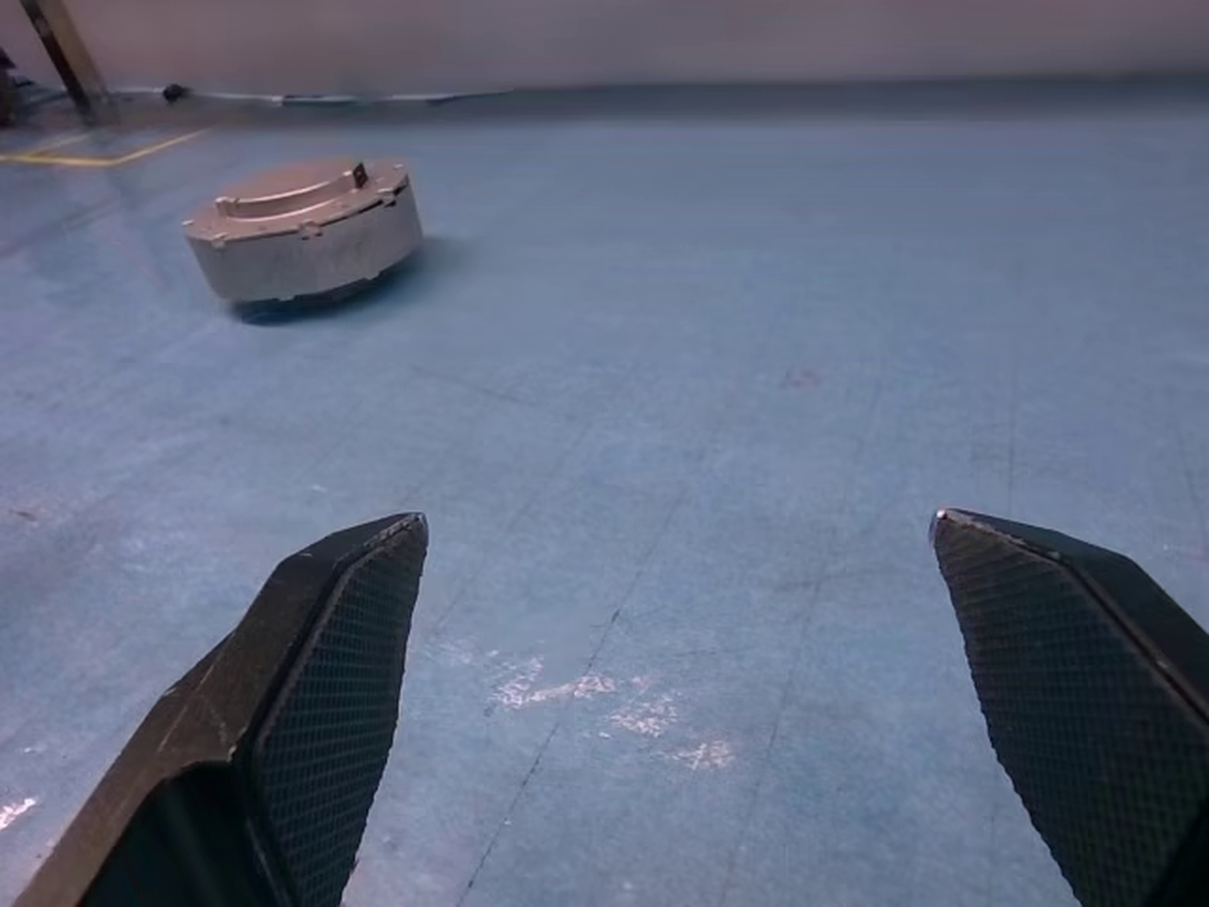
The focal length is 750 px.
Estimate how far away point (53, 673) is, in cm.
19.3
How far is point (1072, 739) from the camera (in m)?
0.073
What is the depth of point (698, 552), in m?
0.194
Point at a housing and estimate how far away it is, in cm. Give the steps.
Location: (305, 248)
Endpoints: (197, 258), (414, 201)
Apparent size = √((414 - 197)² + (258 - 201)²) = 224 px
Actual size ≈ 9.6 cm
Depth = focal length × actual size / apparent size = 750 × 9.6 / 224 = 32.1 cm
